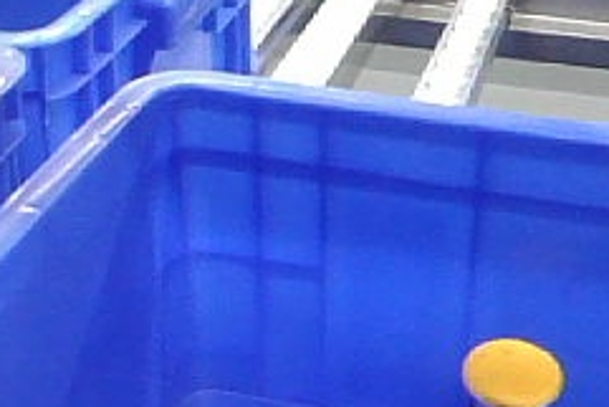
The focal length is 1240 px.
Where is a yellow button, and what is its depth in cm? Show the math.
Pixel: (511, 375)
Endpoints: (463, 376), (562, 376)
Size in the image = 562 - 463 = 99 px
True size: about 3.8 cm
Depth = focal length * true size / size in the image = 1240 * 3.8 / 99 = 47.6 cm
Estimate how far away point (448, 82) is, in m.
0.946
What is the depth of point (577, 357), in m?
0.525
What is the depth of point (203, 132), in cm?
51.8
